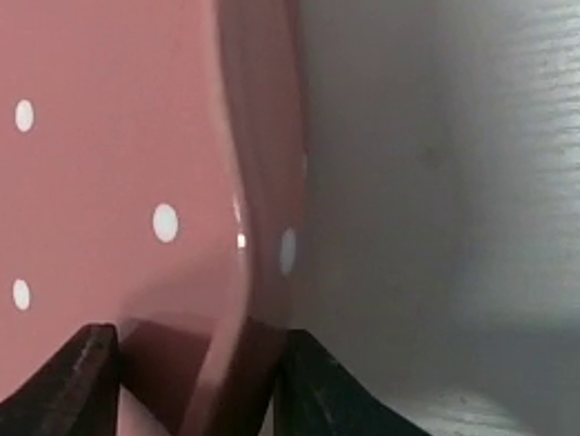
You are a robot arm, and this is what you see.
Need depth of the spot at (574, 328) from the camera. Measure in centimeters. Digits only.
14.0
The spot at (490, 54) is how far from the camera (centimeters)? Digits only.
14.3
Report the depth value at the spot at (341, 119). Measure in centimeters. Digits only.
16.1
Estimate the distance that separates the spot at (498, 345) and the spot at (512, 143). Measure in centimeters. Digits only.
3.3
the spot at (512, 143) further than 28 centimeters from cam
no
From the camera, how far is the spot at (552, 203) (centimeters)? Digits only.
14.0
